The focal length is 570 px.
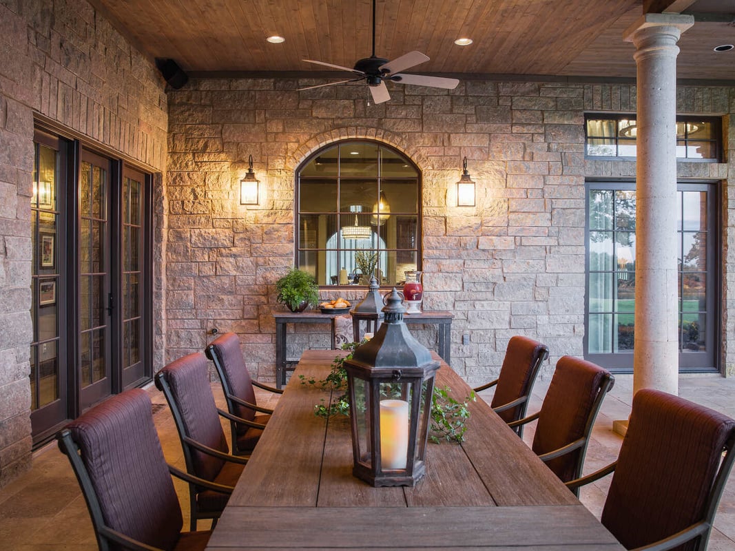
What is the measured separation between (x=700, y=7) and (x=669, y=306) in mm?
2185

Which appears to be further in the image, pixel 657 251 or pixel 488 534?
pixel 657 251

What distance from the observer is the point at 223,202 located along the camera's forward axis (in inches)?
217

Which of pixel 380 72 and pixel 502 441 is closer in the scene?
pixel 502 441

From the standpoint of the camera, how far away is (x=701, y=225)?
5.88 meters

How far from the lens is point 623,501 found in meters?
1.62

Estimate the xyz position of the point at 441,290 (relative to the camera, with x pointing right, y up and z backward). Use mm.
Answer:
(717, -143, -5548)

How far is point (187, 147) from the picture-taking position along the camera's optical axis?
217 inches

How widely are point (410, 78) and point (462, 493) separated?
297 centimetres

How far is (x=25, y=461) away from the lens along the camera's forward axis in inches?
127

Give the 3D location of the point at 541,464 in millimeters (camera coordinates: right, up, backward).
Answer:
(467, -506, -1524)

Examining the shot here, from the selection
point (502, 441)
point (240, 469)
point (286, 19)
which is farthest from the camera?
point (286, 19)

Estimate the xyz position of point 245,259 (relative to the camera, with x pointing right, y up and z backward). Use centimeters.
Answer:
(-117, 16, -552)

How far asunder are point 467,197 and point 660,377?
2.43 m

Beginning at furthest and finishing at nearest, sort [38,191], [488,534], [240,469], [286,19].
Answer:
[286,19]
[38,191]
[240,469]
[488,534]

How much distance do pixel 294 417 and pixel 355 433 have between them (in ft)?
2.05

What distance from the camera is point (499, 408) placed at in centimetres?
239

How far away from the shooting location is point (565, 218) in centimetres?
560

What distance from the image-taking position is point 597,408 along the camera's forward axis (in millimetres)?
2008

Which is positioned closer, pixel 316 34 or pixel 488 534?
pixel 488 534

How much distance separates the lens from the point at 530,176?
18.3 feet

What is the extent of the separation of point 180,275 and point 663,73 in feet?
14.3

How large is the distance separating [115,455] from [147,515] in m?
0.21
